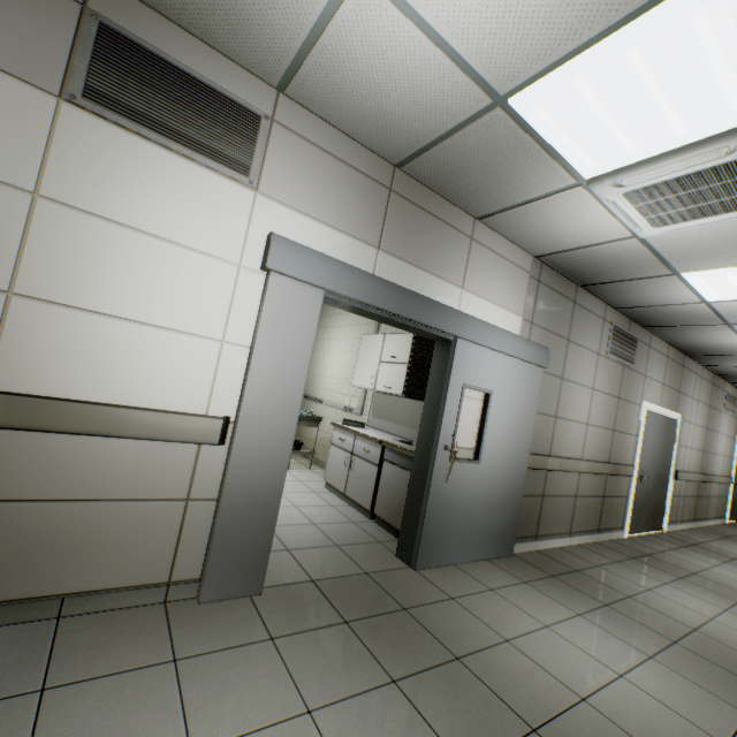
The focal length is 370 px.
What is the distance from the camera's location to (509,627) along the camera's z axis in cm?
268

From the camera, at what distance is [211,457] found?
2334mm

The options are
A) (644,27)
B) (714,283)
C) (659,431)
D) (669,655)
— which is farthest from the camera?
(659,431)

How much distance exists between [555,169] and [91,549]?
12.4 feet

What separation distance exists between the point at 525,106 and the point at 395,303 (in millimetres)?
1450

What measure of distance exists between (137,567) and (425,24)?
329 centimetres

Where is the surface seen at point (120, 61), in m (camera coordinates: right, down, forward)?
(-1.32, -1.63, 1.95)

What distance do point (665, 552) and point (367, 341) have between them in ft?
17.7

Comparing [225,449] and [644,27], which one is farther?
[225,449]

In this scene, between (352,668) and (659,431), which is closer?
(352,668)

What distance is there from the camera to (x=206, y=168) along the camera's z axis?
222 cm

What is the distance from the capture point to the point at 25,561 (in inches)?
73.5

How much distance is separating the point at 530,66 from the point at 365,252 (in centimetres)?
146

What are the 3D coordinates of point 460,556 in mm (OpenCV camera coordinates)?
(890, 1831, 3584)

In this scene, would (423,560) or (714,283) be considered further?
(714,283)

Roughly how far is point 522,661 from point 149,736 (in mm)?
2071

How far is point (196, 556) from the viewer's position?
2.32 m

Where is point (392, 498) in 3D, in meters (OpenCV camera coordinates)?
(0.26, 1.43, 4.07)

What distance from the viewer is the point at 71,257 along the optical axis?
1.90 m

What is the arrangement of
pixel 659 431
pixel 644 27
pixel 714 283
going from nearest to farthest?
pixel 644 27, pixel 714 283, pixel 659 431

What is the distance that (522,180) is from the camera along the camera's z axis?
282cm

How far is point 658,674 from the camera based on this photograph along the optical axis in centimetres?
247

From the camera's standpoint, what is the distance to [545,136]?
2.35 m
